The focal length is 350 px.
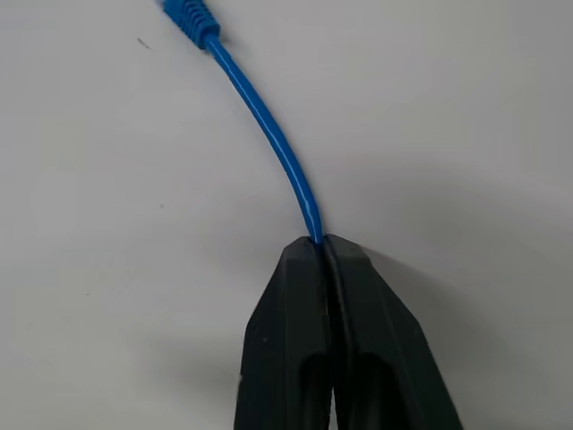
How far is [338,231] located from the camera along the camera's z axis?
0.096 metres

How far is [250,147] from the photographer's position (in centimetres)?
10.3

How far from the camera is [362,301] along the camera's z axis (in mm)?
68

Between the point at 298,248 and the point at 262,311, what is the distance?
0.020 m

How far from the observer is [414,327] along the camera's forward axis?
0.066 m

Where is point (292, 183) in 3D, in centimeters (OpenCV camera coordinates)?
(0.3, -0.9, 9.5)

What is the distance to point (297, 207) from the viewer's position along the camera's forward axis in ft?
0.334

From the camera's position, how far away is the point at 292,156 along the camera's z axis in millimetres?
95

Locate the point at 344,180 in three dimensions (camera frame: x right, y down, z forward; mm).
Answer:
(17, -10, 97)

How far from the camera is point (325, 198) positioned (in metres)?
0.097

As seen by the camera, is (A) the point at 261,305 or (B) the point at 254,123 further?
(B) the point at 254,123

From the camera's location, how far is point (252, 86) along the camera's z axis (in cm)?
9.9

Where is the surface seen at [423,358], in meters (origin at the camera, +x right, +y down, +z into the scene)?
(0.024, 0.024, 0.061)

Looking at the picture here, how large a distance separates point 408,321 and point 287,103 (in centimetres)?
6.4

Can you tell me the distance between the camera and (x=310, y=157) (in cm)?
9.7

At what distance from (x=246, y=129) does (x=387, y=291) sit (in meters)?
0.061

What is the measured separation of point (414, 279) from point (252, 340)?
0.170 ft

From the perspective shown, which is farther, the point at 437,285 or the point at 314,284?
the point at 437,285

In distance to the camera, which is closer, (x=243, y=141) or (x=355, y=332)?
(x=355, y=332)

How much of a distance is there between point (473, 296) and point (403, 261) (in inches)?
0.81
